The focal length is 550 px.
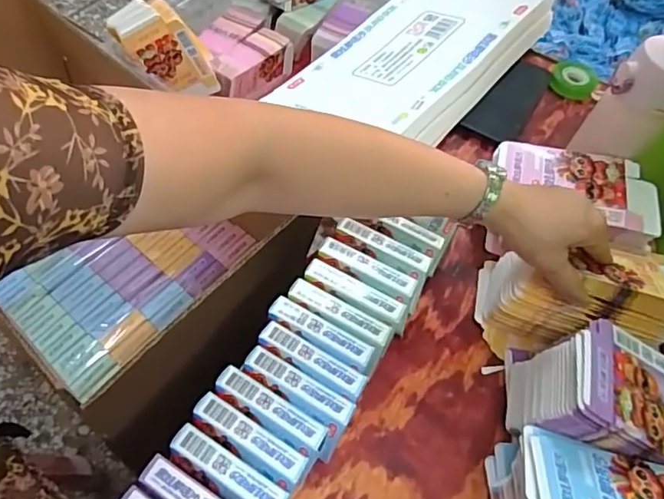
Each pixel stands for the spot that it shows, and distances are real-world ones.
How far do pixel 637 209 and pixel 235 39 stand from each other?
1.983 feet

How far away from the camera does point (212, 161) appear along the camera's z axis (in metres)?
0.296

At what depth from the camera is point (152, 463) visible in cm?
39.6

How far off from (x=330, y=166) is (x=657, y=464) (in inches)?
13.24

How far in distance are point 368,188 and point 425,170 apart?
0.142ft

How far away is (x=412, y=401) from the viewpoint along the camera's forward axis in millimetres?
513

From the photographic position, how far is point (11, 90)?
0.215 metres

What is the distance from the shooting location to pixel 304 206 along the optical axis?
382 millimetres

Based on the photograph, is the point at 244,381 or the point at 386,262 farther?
the point at 386,262

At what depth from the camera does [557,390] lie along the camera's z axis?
45.3cm

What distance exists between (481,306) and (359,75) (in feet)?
1.031

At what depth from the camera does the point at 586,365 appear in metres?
0.438

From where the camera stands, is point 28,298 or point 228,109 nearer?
point 228,109

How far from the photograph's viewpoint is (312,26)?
871mm

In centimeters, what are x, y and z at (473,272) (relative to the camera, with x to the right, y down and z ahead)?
(14.6, 2.3, 58.8)

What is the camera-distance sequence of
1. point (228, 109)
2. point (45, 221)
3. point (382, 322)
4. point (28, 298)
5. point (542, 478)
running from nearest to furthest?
point (45, 221) → point (228, 109) → point (542, 478) → point (382, 322) → point (28, 298)

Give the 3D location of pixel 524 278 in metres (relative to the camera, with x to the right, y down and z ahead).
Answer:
(0.173, 0.024, 0.513)

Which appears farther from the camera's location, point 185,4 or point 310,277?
point 185,4

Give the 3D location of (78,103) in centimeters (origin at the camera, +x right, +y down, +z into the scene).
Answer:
(-12.2, -7.0, 24.8)

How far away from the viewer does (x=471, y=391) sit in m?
0.525

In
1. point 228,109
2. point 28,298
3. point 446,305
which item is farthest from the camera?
point 28,298

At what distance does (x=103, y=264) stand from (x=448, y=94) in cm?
54.2

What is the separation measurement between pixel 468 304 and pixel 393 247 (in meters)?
0.111
